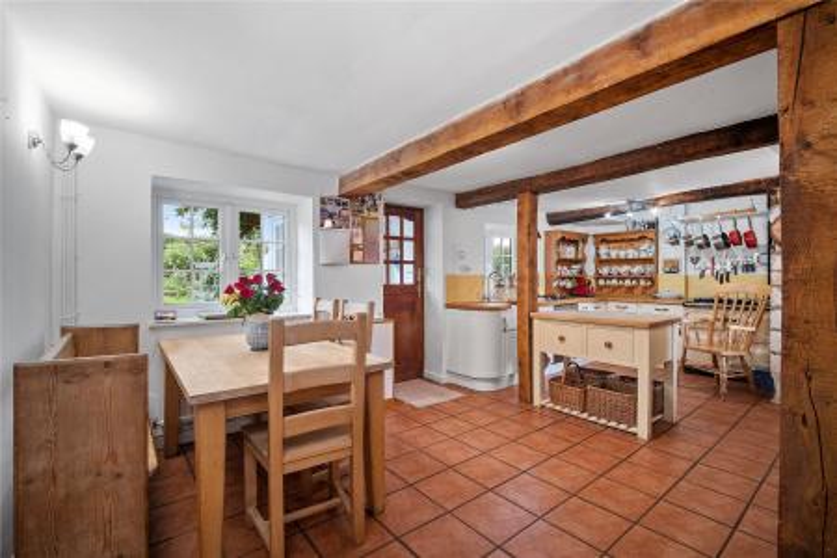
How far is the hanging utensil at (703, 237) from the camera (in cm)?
520.7
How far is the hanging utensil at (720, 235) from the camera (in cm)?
500.8
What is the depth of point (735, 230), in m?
4.938
